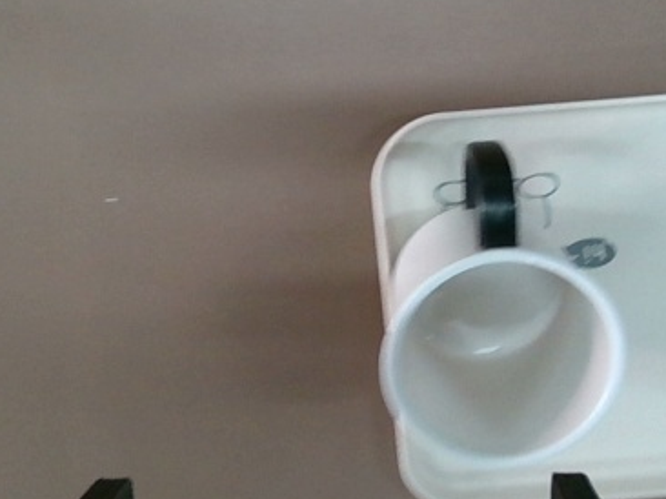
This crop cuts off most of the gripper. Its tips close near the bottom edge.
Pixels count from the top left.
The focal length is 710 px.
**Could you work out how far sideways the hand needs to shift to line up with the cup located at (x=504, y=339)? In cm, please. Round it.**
right by 7 cm

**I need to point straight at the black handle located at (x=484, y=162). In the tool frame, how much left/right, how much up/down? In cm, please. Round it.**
right by 5 cm / up by 8 cm

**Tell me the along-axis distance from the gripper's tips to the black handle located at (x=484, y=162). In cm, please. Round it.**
12 cm

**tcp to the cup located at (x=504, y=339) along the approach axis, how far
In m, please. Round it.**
0.20 m

